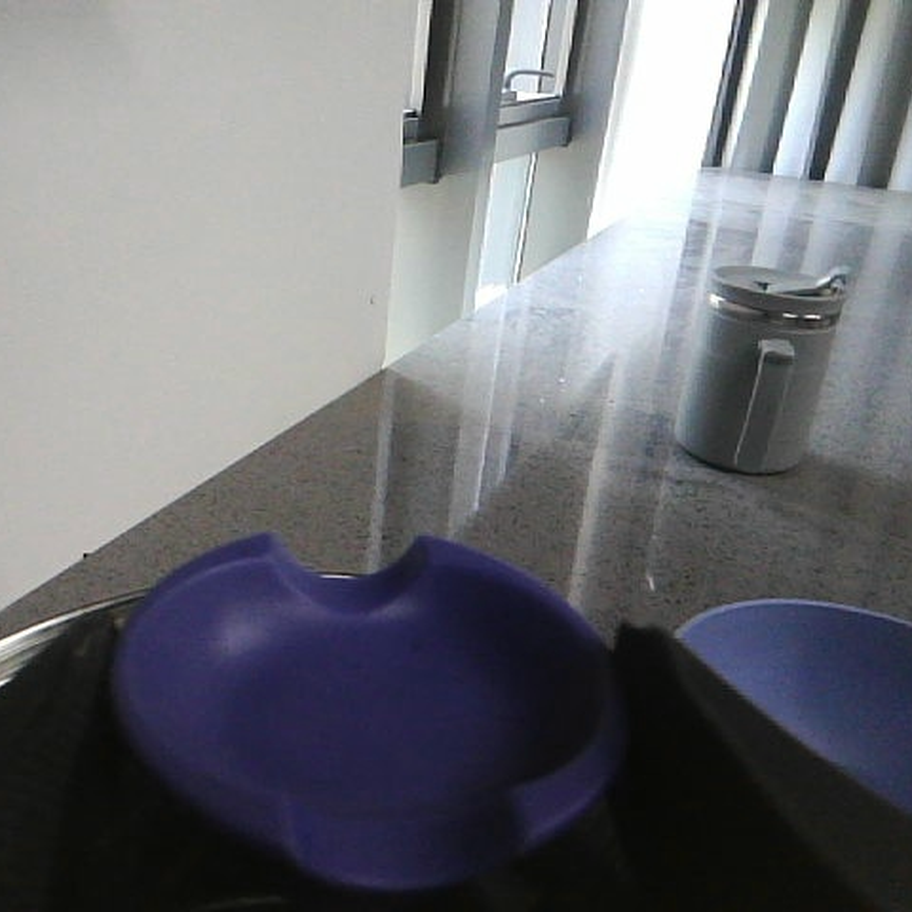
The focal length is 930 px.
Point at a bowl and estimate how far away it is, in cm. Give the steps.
Position in the image: (399, 726)
Endpoints: (115, 707), (623, 718)
Size in the image = sqrt((623 - 115)^2 + (718 - 707)^2) = 508 px
Real size: about 5.2 cm
Depth = focal length * real size / size in the image = 930 * 5.2 / 508 = 9.5 cm
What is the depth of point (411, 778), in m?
0.10
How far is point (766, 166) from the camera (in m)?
2.09
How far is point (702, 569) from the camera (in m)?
0.51
